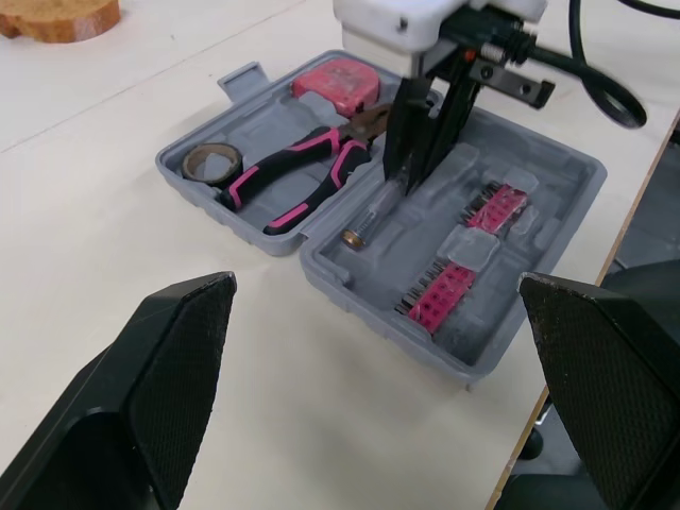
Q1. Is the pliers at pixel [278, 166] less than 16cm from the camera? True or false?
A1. false

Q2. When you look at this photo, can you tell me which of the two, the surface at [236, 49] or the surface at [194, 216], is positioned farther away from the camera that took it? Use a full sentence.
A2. From the camera's viewpoint, the farther of the surface at [236, 49] and the surface at [194, 216] is the surface at [236, 49].

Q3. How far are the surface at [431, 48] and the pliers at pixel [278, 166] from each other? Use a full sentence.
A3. The Euclidean distance from the surface at [431, 48] to the pliers at pixel [278, 166] measures 14cm.

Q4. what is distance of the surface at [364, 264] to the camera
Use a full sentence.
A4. The depth of the surface at [364, 264] is 25cm.

